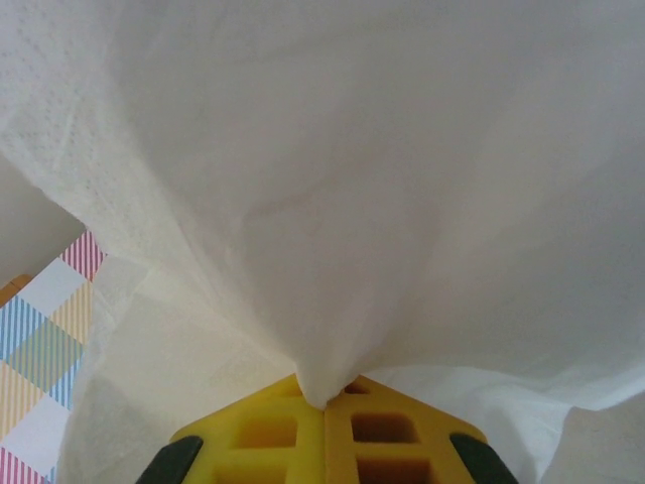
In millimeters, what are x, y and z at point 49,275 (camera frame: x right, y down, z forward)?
(-477, 58, 699)

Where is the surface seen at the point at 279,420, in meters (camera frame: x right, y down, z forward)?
(-0.007, 0.032, 0.071)

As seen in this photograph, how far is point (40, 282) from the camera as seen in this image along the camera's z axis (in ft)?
2.27

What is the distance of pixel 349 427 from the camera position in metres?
0.07

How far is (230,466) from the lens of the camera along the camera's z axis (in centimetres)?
5.8

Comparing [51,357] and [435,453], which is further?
[51,357]

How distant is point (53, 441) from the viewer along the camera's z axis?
2.046 feet

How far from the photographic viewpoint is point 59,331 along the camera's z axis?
26.57 inches

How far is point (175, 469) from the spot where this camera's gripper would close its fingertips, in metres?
0.04

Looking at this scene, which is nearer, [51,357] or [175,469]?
[175,469]

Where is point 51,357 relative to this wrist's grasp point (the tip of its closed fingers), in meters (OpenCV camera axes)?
(-0.449, 0.157, 0.567)

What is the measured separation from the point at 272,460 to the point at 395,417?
0.078ft

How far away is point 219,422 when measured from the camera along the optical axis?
0.219 ft

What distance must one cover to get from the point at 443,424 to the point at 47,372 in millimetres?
773

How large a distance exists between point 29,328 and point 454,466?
0.80 meters

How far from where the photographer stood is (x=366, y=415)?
70mm

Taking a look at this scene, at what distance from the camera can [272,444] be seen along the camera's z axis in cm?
7.2

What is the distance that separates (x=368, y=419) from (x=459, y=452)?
18 millimetres

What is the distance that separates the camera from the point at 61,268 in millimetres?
708

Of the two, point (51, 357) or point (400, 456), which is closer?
point (400, 456)

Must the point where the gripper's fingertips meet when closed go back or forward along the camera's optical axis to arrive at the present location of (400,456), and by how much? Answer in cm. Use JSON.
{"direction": "back", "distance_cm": 3.5}

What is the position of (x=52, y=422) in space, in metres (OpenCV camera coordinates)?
(-0.426, 0.289, 0.631)

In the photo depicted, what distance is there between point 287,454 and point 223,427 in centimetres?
1.3

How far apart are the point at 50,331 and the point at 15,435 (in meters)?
0.16
